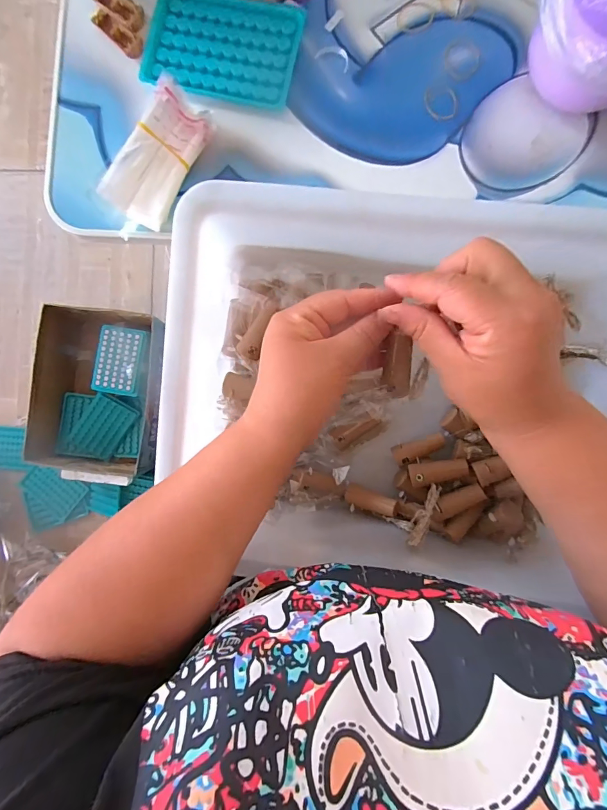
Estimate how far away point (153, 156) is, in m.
0.311
